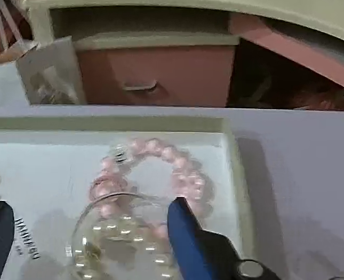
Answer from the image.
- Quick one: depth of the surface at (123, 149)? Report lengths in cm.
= 24.8
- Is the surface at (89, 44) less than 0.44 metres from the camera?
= No.
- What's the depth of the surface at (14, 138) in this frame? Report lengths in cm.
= 25.2
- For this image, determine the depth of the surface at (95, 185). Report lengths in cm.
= 22.3
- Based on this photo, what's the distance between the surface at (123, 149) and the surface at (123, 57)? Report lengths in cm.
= 39.6
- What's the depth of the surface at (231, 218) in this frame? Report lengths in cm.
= 21.5
